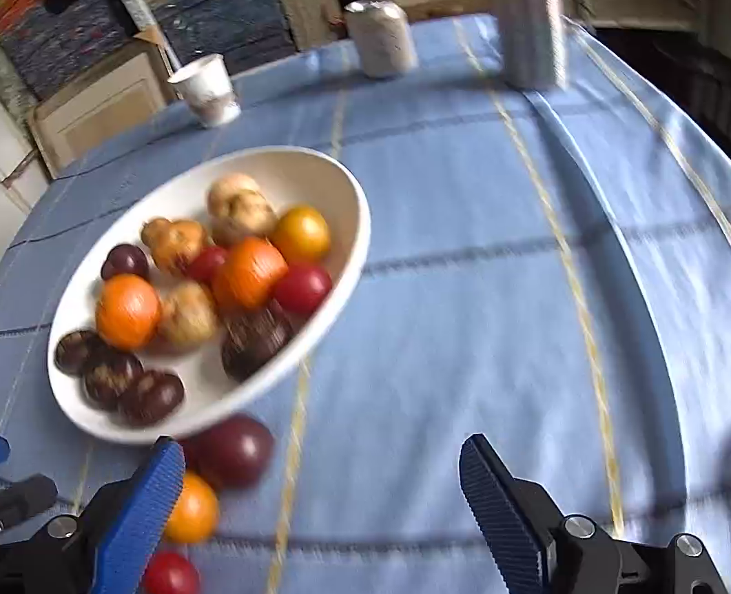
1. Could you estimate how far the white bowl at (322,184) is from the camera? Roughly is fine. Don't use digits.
Twelve inches
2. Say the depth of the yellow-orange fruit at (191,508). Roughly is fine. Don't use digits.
Seven inches
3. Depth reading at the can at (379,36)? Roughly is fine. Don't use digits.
Sixteen inches
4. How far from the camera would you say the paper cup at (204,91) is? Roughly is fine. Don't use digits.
Eighteen inches
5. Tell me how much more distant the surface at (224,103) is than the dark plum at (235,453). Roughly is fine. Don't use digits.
Twelve inches
